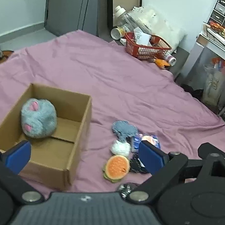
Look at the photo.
(1) Estimate how far the pink bedspread at [137, 87] lies from the orange burger-like toy at [116, 167] in the physical scene. Use mm. Leave out the unit.
Solution: 320
(2) For the fluffy grey plush at [38, 118], is its width over 37 millimeters? (Y/N)
Solution: Y
(3) How far is the red basket at [146, 48] to the fluffy grey plush at [38, 118]? Use mm. Leave out the unit.
Solution: 554
(4) Along the viewing direction, how far away is the orange burger-like toy at [116, 167]? Use mm. Leave out the unit.
Solution: 356
